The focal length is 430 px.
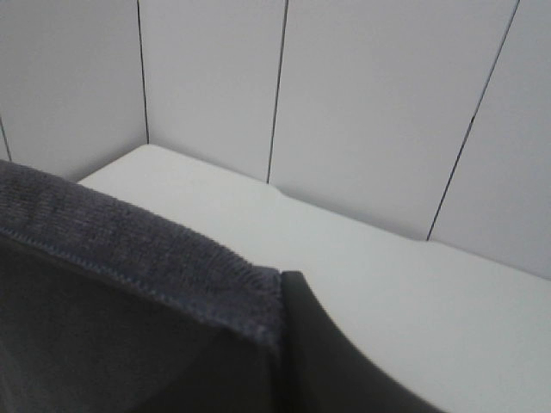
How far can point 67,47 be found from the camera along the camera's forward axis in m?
0.797

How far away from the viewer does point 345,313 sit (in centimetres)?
71.2

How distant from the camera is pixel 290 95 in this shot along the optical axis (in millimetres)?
845

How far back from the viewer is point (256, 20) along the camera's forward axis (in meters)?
0.799

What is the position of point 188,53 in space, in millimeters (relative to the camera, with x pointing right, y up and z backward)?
(-179, 285, -896)

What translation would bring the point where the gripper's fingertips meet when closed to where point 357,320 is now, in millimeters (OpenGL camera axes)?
(133, -179, -583)

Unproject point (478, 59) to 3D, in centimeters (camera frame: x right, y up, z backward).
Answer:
(31.6, 20.6, -67.9)

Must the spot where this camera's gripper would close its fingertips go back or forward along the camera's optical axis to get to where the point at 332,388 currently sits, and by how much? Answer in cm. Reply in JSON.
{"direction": "back", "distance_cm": 5.4}

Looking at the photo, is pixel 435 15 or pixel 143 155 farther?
pixel 143 155

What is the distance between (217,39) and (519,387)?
785mm

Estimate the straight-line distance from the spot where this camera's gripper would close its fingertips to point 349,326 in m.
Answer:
0.610

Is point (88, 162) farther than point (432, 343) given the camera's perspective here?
Yes

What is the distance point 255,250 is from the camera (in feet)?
2.667

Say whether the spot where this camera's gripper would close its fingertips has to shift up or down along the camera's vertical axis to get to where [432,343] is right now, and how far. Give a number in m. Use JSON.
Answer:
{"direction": "down", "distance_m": 0.208}

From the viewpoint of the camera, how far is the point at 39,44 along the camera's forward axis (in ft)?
2.432

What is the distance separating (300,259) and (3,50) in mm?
604

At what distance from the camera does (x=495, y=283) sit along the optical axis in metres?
0.812

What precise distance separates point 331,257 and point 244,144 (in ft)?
1.053

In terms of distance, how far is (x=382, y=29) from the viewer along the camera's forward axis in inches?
28.09

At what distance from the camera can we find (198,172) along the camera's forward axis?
100.7 cm

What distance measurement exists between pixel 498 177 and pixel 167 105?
0.700 meters

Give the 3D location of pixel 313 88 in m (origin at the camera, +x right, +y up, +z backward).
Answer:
(0.073, 0.196, -0.817)

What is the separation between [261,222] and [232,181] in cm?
15.3
